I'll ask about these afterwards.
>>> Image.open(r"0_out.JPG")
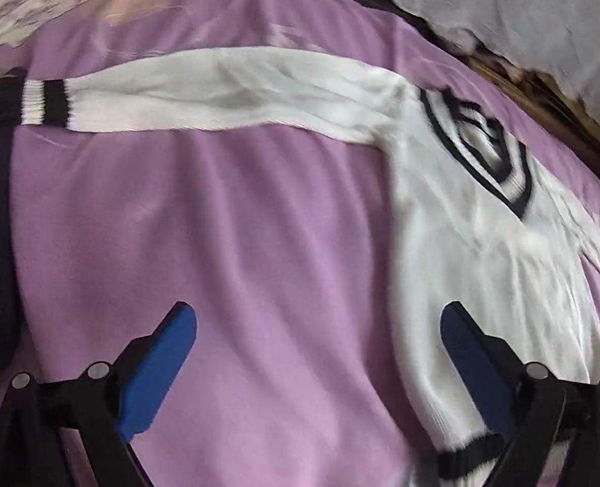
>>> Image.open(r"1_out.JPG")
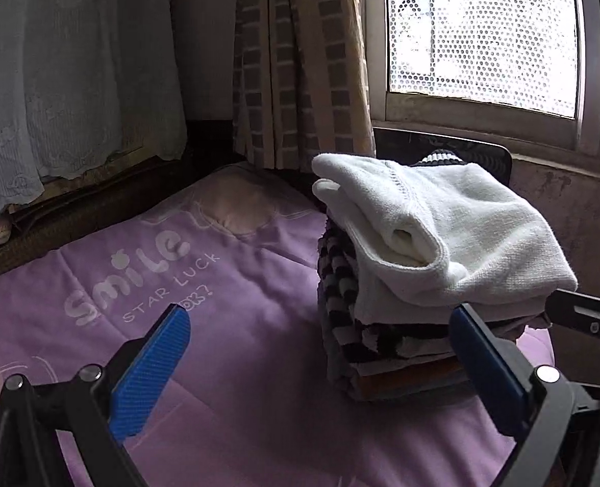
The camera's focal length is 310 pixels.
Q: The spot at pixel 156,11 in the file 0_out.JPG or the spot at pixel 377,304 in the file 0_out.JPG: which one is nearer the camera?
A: the spot at pixel 377,304 in the file 0_out.JPG
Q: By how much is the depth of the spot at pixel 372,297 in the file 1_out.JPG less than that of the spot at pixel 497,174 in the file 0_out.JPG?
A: 17.0 centimeters
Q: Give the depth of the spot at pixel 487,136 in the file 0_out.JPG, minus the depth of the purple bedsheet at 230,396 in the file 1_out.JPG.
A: 11.3 centimeters
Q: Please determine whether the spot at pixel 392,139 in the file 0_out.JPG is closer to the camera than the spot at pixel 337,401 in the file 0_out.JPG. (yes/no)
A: no
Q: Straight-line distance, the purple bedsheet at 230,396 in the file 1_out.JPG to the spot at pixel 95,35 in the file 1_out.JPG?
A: about 81.8 centimeters
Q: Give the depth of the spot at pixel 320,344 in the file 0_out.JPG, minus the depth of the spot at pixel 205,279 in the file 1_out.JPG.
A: -27.8 centimeters
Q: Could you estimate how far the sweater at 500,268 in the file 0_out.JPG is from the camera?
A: about 24.3 centimeters
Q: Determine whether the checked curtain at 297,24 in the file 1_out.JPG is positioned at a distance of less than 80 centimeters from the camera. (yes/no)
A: yes
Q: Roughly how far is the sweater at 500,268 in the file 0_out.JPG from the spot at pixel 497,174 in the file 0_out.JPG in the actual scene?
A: about 16.1 centimeters
